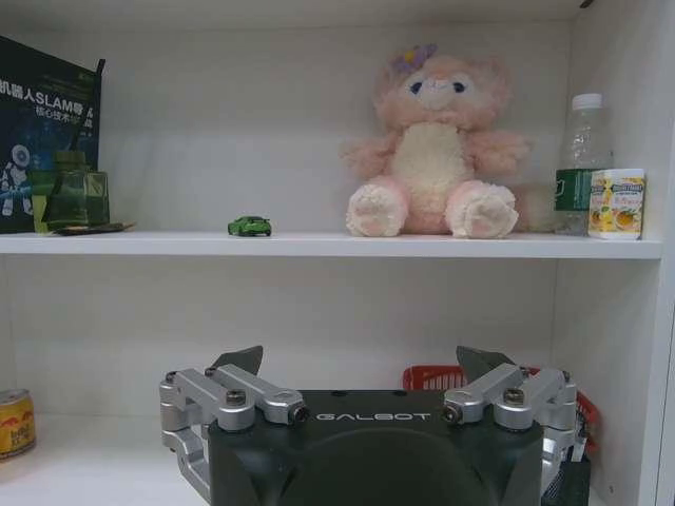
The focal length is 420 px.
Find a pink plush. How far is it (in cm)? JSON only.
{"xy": [439, 104], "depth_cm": 54.7}
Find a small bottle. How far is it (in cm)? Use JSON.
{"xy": [586, 152], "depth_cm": 51.8}
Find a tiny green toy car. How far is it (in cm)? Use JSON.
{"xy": [247, 226], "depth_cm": 49.6}
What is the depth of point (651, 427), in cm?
45.9
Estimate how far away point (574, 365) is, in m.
0.62
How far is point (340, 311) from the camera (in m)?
0.71
